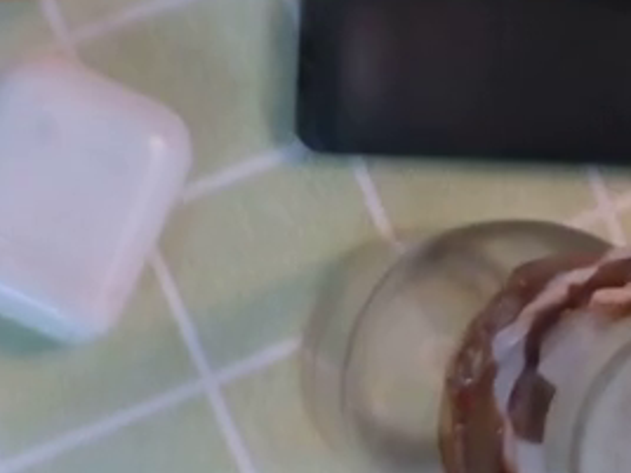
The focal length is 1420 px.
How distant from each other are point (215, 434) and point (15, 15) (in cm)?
9.8

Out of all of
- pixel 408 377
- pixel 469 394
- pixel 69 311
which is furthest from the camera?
pixel 69 311

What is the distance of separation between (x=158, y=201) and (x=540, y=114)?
8.2cm

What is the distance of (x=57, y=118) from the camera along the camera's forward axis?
282 millimetres

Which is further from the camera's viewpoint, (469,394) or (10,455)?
(10,455)

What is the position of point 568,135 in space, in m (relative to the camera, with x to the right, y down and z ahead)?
(0.053, -0.021, 0.303)

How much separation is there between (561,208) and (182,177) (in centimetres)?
8.5

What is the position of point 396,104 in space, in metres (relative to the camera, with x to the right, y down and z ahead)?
(0.017, -0.028, 0.302)

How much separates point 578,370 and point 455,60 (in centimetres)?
14.8

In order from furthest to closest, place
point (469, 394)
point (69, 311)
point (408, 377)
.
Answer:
point (69, 311) → point (408, 377) → point (469, 394)

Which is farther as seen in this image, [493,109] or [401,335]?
[493,109]

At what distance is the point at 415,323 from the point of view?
223 mm

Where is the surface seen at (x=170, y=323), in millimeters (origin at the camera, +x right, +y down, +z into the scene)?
(-31, 19, 303)

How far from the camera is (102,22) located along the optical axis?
304mm

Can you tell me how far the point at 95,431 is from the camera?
0.983ft

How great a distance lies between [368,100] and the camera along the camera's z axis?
0.989 feet

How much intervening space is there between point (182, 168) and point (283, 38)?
3.9cm

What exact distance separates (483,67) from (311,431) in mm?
86

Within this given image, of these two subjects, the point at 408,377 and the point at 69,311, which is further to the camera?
the point at 69,311

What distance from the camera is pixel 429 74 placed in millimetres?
302

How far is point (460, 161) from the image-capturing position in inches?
12.28

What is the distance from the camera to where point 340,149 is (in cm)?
30.3

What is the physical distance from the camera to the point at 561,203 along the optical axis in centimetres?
31.4
